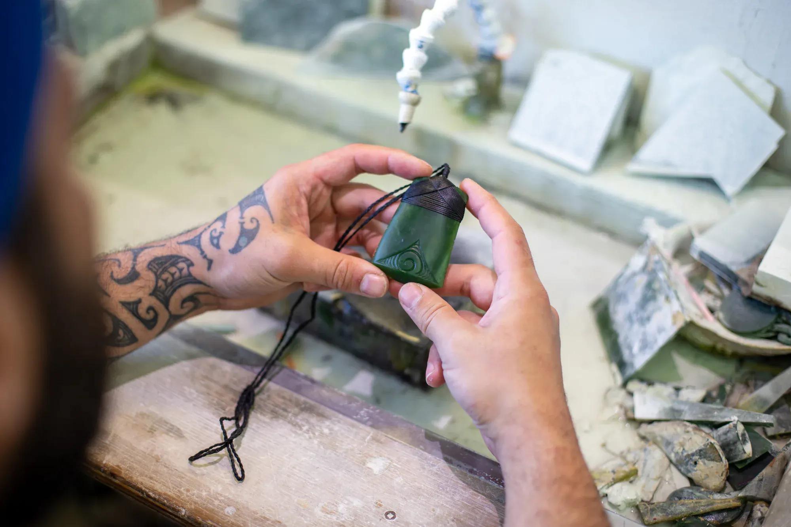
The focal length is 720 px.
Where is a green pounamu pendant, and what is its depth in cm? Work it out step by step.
Pixel: (422, 233)
Endpoints: (401, 282), (446, 172)
Size in the image = sqrt((446 - 401)**2 + (282 - 172)**2) = 119 px
True size ~ 7.9 cm
Depth = focal length * true size / size in the image = 720 * 7.9 / 119 = 47.8 cm
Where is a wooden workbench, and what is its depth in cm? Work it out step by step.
Pixel: (275, 448)
Endpoints: (104, 410), (503, 498)
Size in the image = sqrt((503 - 104)**2 + (498 - 410)**2) = 409 px
True size ~ 27.5 cm
Depth = focal length * true size / size in the image = 720 * 27.5 / 409 = 48.4 cm
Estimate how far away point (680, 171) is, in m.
0.707
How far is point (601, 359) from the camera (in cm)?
63.7
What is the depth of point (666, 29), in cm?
71.3
